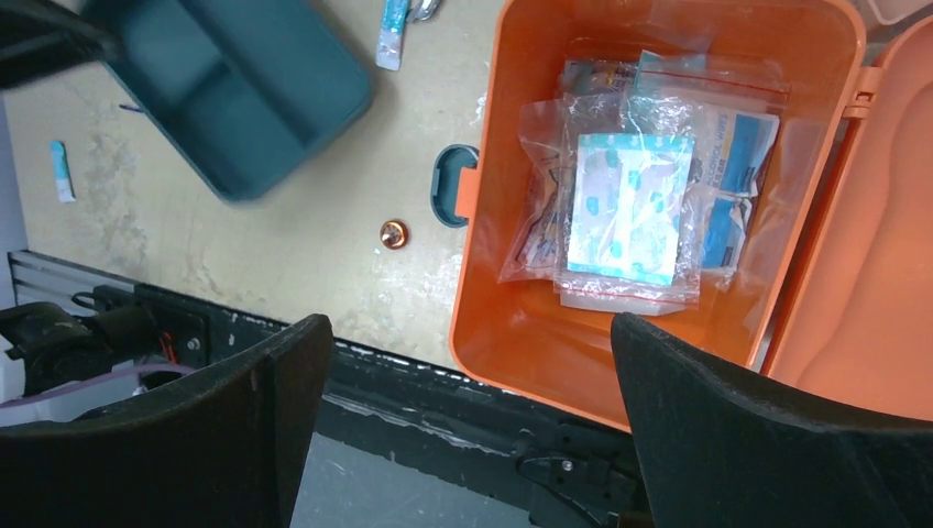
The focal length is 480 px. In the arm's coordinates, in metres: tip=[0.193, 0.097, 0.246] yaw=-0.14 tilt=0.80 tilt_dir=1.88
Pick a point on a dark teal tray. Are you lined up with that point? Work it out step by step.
Dark teal tray: pixel (244, 79)
Where the gripper would land if lowered vertically: (583, 246)
Error right in the picture ≈ -0.313 m
Error up in the picture ≈ 0.131 m
Picture right, in the arm's axes = (cos(yaw), sin(yaw)) = (cos(-0.14), sin(-0.14)) = (0.990, -0.140)
Picture up, in the arm's axes = (-sin(yaw), cos(yaw)) = (0.140, 0.990)
Move = error right · picture right + error up · picture up = -0.313 · (0.990, -0.140) + 0.131 · (0.140, 0.990) = (-0.292, 0.174) m
New position = tip + move = (0.193, 0.097) + (-0.292, 0.174) = (-0.099, 0.271) m
Length of the move = √((-0.292)² + 0.174²) = 0.340 m
Lined up (within 0.02 m)? 0.340 ≥ 0.02, so no
